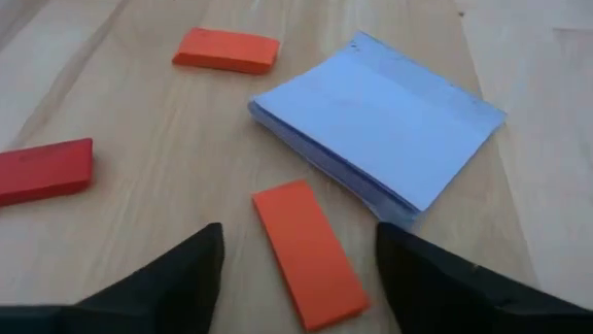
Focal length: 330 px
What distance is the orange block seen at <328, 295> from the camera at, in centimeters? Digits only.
8.4
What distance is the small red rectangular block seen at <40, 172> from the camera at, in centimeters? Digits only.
9.8
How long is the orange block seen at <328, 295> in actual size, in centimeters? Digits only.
3.8
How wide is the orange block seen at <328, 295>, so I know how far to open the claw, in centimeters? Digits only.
1.7
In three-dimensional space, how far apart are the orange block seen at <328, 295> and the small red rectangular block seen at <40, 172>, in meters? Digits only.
0.090
